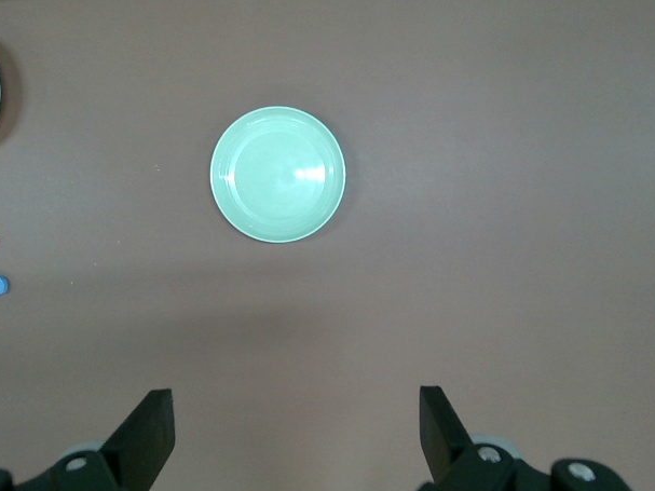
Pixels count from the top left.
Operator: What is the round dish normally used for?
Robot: It is normally used for serving or holding food.
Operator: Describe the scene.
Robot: A mint green plate sits on a plain greyish-brown surface, with a bright reflection on it. Two dark gripper fingers reach in from the bottom edge. Small parts of other objects, including something blue, are cut off at the left edge.
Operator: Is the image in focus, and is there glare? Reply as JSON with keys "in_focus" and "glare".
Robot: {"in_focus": true, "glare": true}
Operator: In this picture, how far from the camera is point [649, 119] in inches? Number only.
Robot: 24.7
